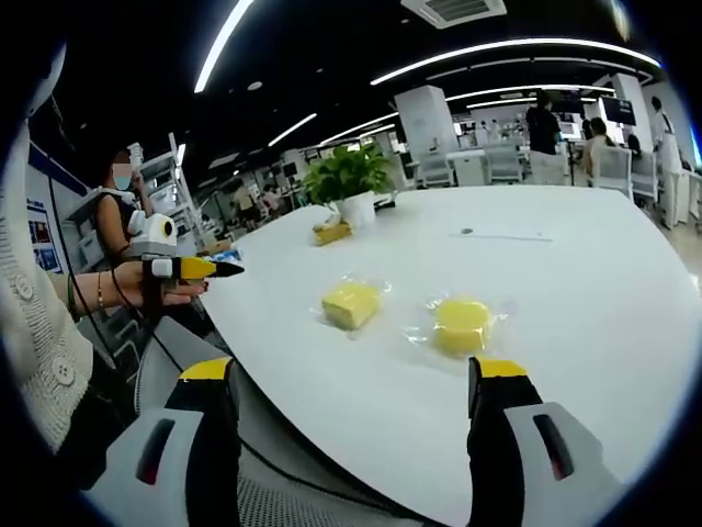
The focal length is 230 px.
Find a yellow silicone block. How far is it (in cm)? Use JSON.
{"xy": [349, 306], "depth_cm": 37.8}
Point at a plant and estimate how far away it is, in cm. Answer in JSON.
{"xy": [352, 172], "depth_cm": 80.5}
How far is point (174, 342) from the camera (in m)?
0.269
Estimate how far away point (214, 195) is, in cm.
505.0
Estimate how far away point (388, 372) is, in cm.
28.0
